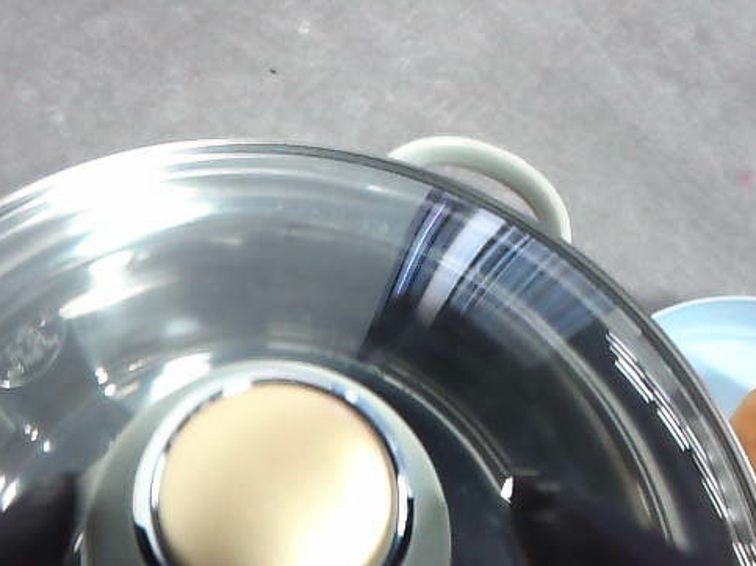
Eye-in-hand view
[request] depth from camera for the knob located at <274, 507>
(Unit: centimeters) A rough figure will do.
[reply] 12 cm
